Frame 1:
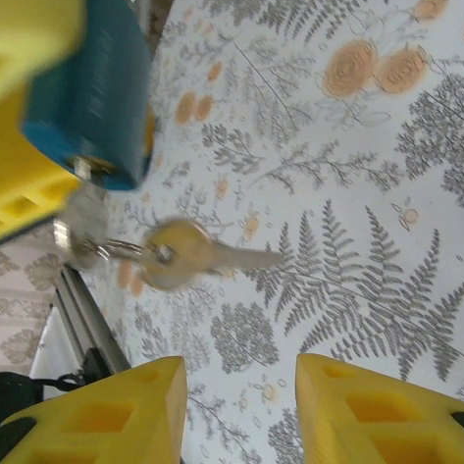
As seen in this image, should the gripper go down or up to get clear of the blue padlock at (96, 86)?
down
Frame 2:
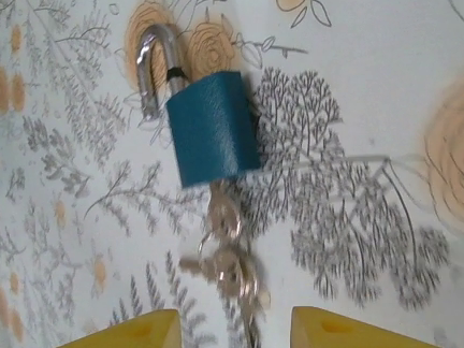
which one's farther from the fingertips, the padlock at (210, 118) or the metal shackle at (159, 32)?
the metal shackle
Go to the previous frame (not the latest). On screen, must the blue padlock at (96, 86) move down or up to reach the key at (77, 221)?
down
